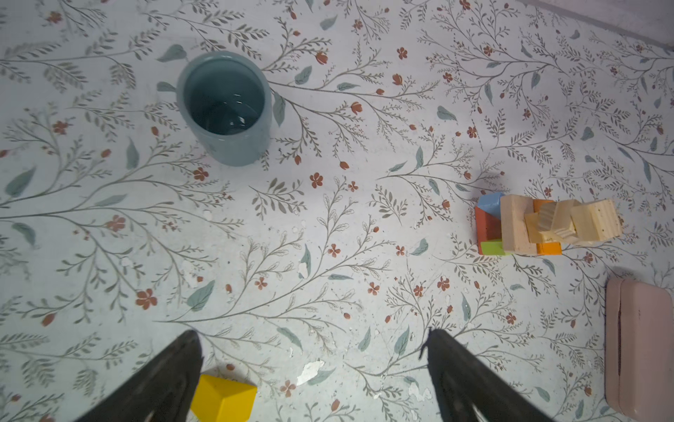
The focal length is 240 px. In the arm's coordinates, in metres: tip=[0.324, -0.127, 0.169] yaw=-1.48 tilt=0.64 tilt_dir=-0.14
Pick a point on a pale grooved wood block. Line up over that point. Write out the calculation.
Pale grooved wood block: at (516, 205)
Going straight down, the gripper lands at: (288, 284)
Gap right in the picture ≈ 0.243 m
Gap up in the picture ≈ 0.078 m
Picture right, in the arm's axes = (cos(yaw), sin(yaw)) = (cos(-1.48), sin(-1.48)) = (0.091, -0.996)
Picture up, in the arm's axes = (-sin(yaw), cos(yaw)) = (0.996, 0.091)
Move = gap right × picture right + gap up × picture up = 0.243 × (0.091, -0.996) + 0.078 × (0.996, 0.091) = (0.100, -0.235) m
Goal = tip + move = (0.324, -0.127) + (0.100, -0.235) = (0.424, -0.362) m
Distance to move = √(0.100² + (-0.235)²) = 0.255 m
Lined up already (within 0.02 m)? 0.255 ≥ 0.02, so no
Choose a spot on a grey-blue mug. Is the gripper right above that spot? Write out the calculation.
Grey-blue mug: at (223, 93)
Going straight down, the gripper lands at: (288, 284)
Gap right in the picture ≈ -0.072 m
Gap up in the picture ≈ 0.183 m
Picture right, in the arm's axes = (cos(yaw), sin(yaw)) = (cos(-1.48), sin(-1.48)) = (0.091, -0.996)
Picture up, in the arm's axes = (-sin(yaw), cos(yaw)) = (0.996, 0.091)
Move = gap right × picture right + gap up × picture up = -0.072 × (0.091, -0.996) + 0.183 × (0.996, 0.091) = (0.176, 0.088) m
Goal = tip + move = (0.324, -0.127) + (0.176, 0.088) = (0.500, -0.039) m
Distance to move = √(0.176² + 0.088²) = 0.197 m
Lined up (within 0.02 m)? 0.197 ≥ 0.02, so no
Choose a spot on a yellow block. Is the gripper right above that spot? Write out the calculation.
Yellow block: at (223, 399)
Going straight down, the gripper lands at: (288, 284)
Gap right in the picture ≈ -0.057 m
Gap up in the picture ≈ -0.086 m
Picture right, in the arm's axes = (cos(yaw), sin(yaw)) = (cos(-1.48), sin(-1.48)) = (0.091, -0.996)
Picture up, in the arm's axes = (-sin(yaw), cos(yaw)) = (0.996, 0.091)
Move = gap right × picture right + gap up × picture up = -0.057 × (0.091, -0.996) + (-0.086) × (0.996, 0.091) = (-0.091, 0.049) m
Goal = tip + move = (0.324, -0.127) + (-0.091, 0.049) = (0.233, -0.078) m
Distance to move = √((-0.091)² + 0.049²) = 0.103 m
Lined up (within 0.02 m)? 0.103 ≥ 0.02, so no
